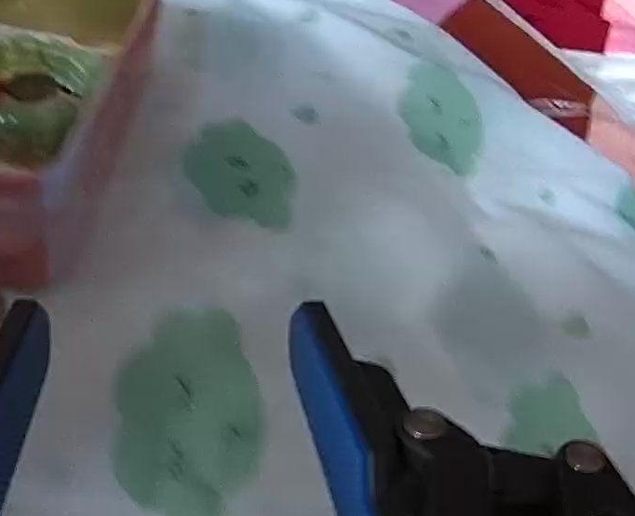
Tell me how far into the scene the point at 37,424 sits, measured from the camera. No need to be exact. The depth is 14 centimeters.
Depth estimate for the point at 371,65, please. No need to be exact. It's about 30 centimeters away.
What is the direct line distance between the point at 314,103 and the point at 424,147? No need to be exact. The distance is about 6 centimeters.
